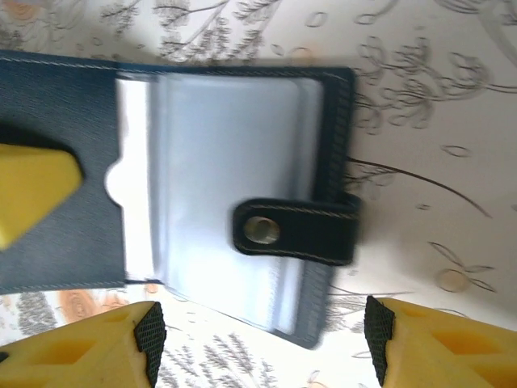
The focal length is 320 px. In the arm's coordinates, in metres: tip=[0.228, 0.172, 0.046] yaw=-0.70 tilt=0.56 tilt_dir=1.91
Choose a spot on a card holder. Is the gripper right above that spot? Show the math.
Card holder: pixel (299, 229)
Spot straight below the gripper: (304, 272)
Offset right in the picture ≈ 0.005 m
Offset up in the picture ≈ 0.022 m
Picture right, in the arm's axes = (cos(yaw), sin(yaw)) = (cos(-0.70), sin(-0.70)) = (0.765, -0.644)
Picture up, in the arm's axes = (-sin(yaw), cos(yaw)) = (0.644, 0.765)
Move = offset right × picture right + offset up × picture up = 0.005 × (0.765, -0.644) + 0.022 × (0.644, 0.765) = (0.018, 0.014) m
Target = tip + move = (0.228, 0.172) + (0.018, 0.014) = (0.246, 0.186) m
Distance to move = √(0.018² + 0.014²) = 0.023 m
Lined up (within 0.02 m)? 0.023 ≥ 0.02, so no
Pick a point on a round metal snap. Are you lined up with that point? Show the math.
Round metal snap: pixel (261, 229)
Spot straight below the gripper: (304, 272)
Offset right in the picture ≈ -0.007 m
Offset up in the picture ≈ 0.021 m
Picture right, in the arm's axes = (cos(yaw), sin(yaw)) = (cos(-0.70), sin(-0.70)) = (0.765, -0.644)
Picture up, in the arm's axes = (-sin(yaw), cos(yaw)) = (0.644, 0.765)
Move = offset right × picture right + offset up × picture up = -0.007 × (0.765, -0.644) + 0.021 × (0.644, 0.765) = (0.008, 0.021) m
Target = tip + move = (0.228, 0.172) + (0.008, 0.021) = (0.236, 0.193) m
Distance to move = √(0.008² + 0.021²) = 0.022 m
Lined up (within 0.02 m)? 0.022 ≥ 0.02, so no
